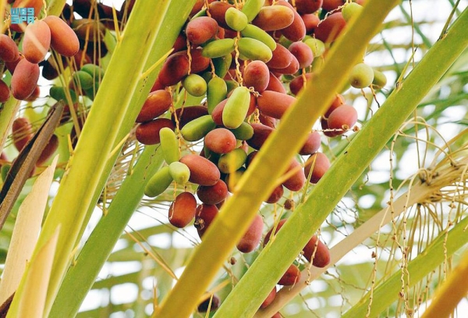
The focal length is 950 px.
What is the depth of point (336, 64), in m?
0.495
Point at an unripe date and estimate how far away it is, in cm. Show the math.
Location: (274, 18)
Edges: (252, 21), (293, 15)
Size in pixels = √((293 - 252)² + (21 - 15)²) = 41 px
Physical size ≈ 3.3 cm
Distance = focal length × physical size / size in pixels = 950 × 3.3 / 41 = 76.5 cm
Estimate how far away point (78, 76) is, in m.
0.908
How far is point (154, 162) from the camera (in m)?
0.810
